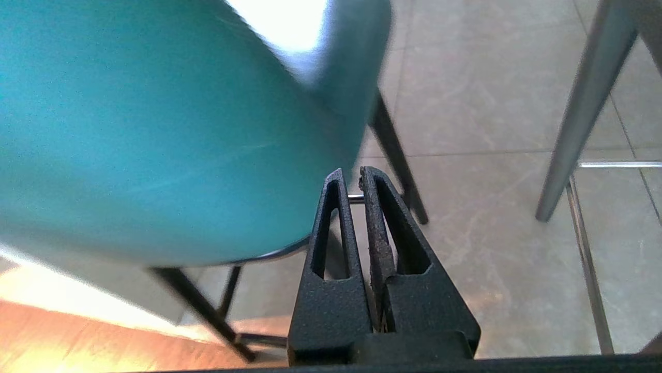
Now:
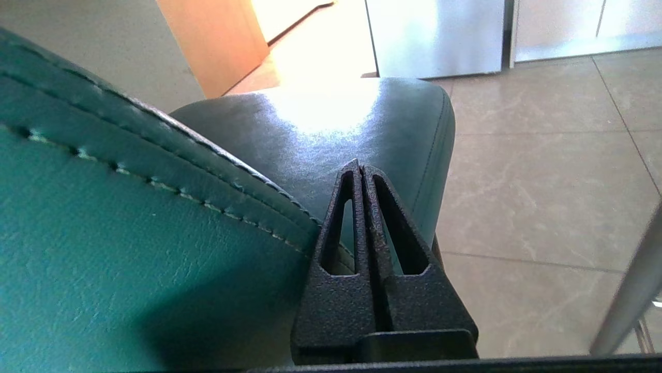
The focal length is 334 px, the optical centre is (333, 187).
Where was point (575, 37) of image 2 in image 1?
out of view
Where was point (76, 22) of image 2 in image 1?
out of view
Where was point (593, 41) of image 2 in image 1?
out of view
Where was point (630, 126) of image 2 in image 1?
[583, 14]
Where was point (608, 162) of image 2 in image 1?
[561, 53]
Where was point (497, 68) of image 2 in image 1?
out of view
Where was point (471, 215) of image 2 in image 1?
[437, 119]
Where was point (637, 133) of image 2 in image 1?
[589, 21]
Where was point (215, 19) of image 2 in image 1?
out of view
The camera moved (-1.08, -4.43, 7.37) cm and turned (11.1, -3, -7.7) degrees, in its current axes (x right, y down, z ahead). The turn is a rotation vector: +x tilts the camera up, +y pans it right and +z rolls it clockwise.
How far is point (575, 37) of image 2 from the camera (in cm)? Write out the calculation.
In image 1: out of view, so can't triangulate
Depth by eye ≈ 151.8 cm
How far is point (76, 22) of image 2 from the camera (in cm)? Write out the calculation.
In image 1: out of view, so can't triangulate
Depth by eye ≈ 59.0 cm
